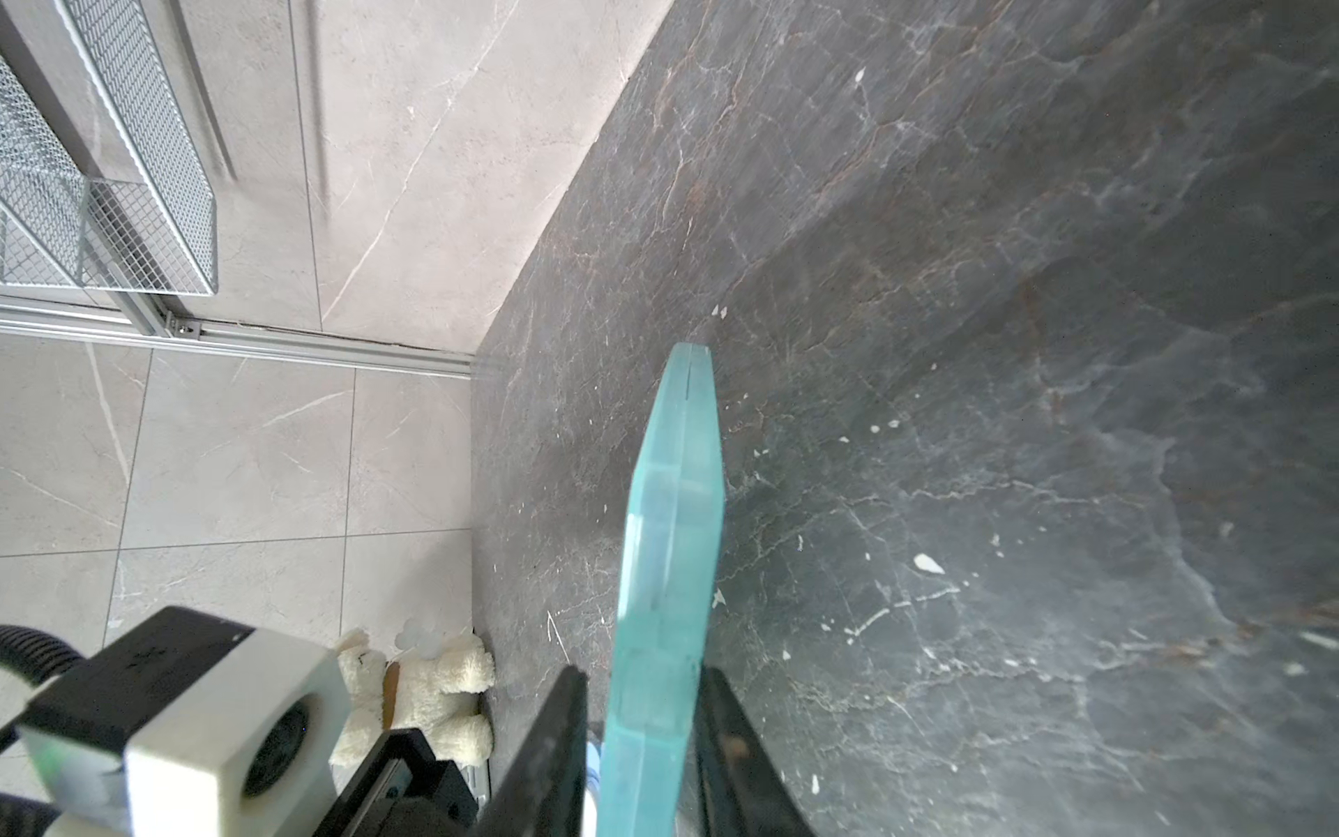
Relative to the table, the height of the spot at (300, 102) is 21.6 cm.
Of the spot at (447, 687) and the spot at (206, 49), the spot at (206, 49) is higher.
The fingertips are 11.5 cm off the table.
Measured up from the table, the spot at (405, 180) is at 13.2 cm.
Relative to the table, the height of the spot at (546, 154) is 2.0 cm.
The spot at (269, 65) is 23.4 cm above the table.
